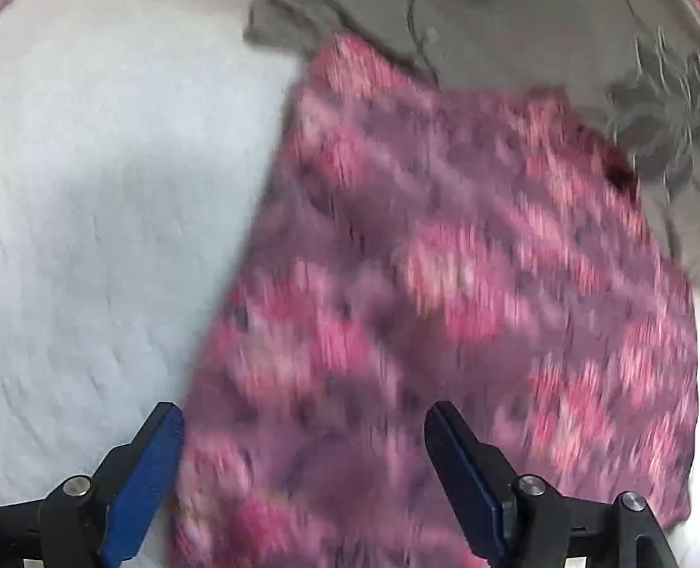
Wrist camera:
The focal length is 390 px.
Prompt: Could you estimate how far point (x=300, y=497) is from the camera?
Response: Point (x=300, y=497) is at a depth of 11.2 cm.

Prompt: Let me know the depth of point (x=275, y=196).
Response: The estimated depth of point (x=275, y=196) from the camera is 16.3 cm.

Prompt: Give me the range from the camera to point (x=190, y=154).
Response: Point (x=190, y=154) lies at roughly 16.7 cm from the camera.

Prompt: Between point (x=397, y=312) and point (x=275, y=196), how far is it?
Response: The segment joining point (x=275, y=196) and point (x=397, y=312) has a length of 7.1 cm.

Prompt: Point (x=324, y=328) is how far from point (x=300, y=497)?
Response: A string stretched from point (x=300, y=497) to point (x=324, y=328) would measure 6.1 cm.

Prompt: what is distance of point (x=184, y=311) to the camera
Response: The camera sees point (x=184, y=311) at a depth of 13.8 cm.

Prompt: how far is it point (x=184, y=311) to point (x=190, y=154)
Response: Measured point to point, point (x=184, y=311) and point (x=190, y=154) are 8.0 cm apart.

Prompt: What's the distance from my viewpoint to point (x=397, y=312)?
Response: Looking through the camera, point (x=397, y=312) is about 15.2 cm away.

